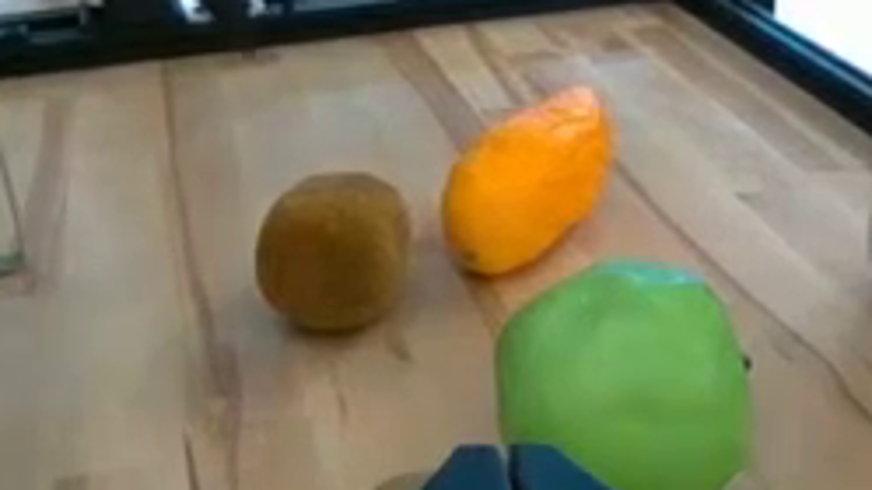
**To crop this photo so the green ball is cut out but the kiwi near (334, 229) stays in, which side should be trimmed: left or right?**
Right.

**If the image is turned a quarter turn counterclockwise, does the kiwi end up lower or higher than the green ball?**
Lower.

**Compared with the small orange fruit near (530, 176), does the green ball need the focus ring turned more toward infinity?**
No.

